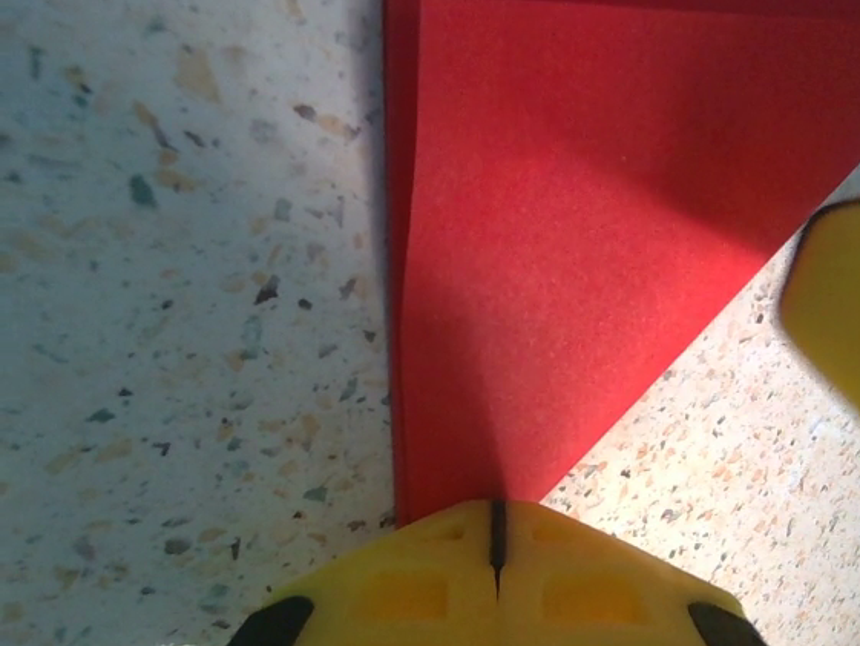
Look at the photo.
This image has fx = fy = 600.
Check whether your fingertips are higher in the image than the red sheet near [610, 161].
No.
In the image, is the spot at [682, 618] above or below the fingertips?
In the image, the spot at [682, 618] is below the fingertips.
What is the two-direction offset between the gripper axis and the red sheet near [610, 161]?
Go 15 mm right and 55 mm up.
